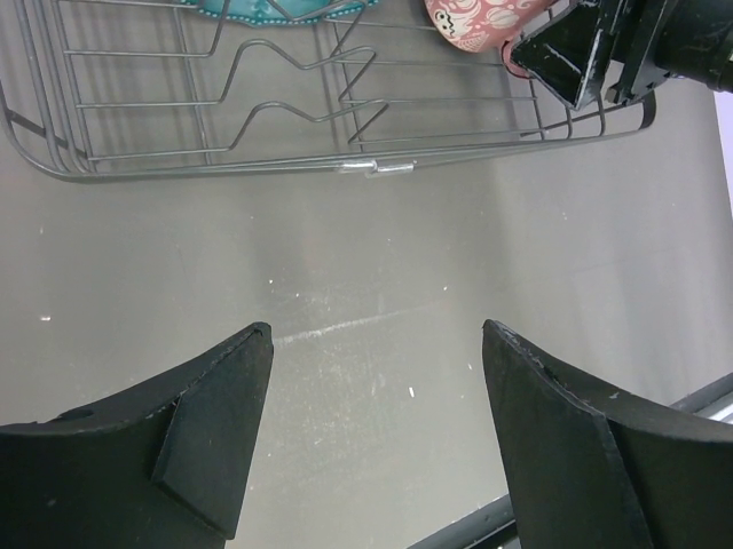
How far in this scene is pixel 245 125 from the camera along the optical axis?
0.281m

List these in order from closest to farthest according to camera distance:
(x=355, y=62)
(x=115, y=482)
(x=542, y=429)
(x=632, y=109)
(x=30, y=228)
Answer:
(x=115, y=482) < (x=542, y=429) < (x=30, y=228) < (x=355, y=62) < (x=632, y=109)

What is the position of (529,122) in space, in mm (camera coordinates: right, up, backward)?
(154, 149, -436)

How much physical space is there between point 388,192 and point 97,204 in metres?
0.201

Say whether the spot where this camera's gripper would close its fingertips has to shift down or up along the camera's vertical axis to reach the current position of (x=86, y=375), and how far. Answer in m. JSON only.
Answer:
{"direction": "down", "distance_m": 0.039}

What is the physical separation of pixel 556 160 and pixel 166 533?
46.3 centimetres

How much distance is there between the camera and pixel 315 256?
0.325m

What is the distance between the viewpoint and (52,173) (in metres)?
0.250

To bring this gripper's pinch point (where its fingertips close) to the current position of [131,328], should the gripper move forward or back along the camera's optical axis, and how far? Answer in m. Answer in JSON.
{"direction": "forward", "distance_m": 0.118}

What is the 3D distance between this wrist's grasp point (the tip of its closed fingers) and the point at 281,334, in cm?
17.5

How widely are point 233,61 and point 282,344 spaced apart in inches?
7.78

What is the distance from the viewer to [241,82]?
30.6 cm

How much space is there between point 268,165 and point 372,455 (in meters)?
0.226

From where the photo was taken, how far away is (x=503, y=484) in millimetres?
398

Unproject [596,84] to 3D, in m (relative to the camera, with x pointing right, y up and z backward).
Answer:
(0.144, 0.124, -0.286)

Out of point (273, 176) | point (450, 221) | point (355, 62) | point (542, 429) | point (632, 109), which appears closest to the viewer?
point (542, 429)

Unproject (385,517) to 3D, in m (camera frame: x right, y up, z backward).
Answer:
(0.010, -0.186, -0.340)

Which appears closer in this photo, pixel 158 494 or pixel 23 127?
pixel 158 494

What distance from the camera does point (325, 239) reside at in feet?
1.081

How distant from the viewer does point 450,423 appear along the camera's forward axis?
14.70 inches

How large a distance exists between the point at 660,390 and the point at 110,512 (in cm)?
59.3

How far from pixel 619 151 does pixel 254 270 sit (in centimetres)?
43.3

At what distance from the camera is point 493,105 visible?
16.31 inches

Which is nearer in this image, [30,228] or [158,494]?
[158,494]

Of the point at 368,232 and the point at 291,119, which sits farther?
the point at 368,232

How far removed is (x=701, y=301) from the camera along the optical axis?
0.567 m

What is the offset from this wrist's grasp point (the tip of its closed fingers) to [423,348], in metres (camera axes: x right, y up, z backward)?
(0.040, -0.040, -0.215)
